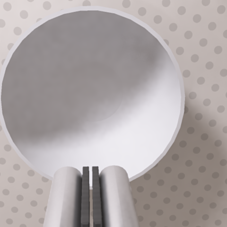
The bowl at (x=91, y=93) — depth? Reply in plain English.
Answer: The bowl at (x=91, y=93) sits about 273mm away.
How much distance lies between the bowl at (x=91, y=93) and point (x=222, y=43), point to point? Reply in plain English.
Answer: My estimate is 128mm.
How far do you reckon point (x=190, y=1) is from point (x=91, y=44)? Reply in plain English.
Answer: roughly 95mm
What distance separates point (x=91, y=44) from the camera? Reply in plain English.
Answer: 255mm.
How far into the scene is point (x=183, y=26), counting from the camera? Reply in plain English.
Answer: It's roughly 265mm from the lens.
please estimate depth for point (x=175, y=120)
Reply in plain English.
Answer: Roughly 233mm.
At what distance from the camera does point (x=190, y=1) appear? Reply in plain English.
Answer: It's about 259mm away.
